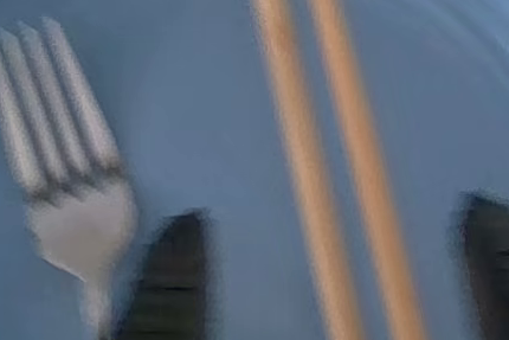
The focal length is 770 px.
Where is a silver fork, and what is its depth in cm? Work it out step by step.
Position in the image: (60, 145)
Endpoints: (26, 201), (122, 171)
Span in pixels = √((122 - 26)² + (201 - 171)²) = 101 px
Physical span ≈ 2.6 cm
Depth = focal length × physical span / span in pixels = 770 × 2.6 / 101 = 19.8 cm
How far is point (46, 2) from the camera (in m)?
0.21
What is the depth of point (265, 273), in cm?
20.8
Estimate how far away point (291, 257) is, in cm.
20.8
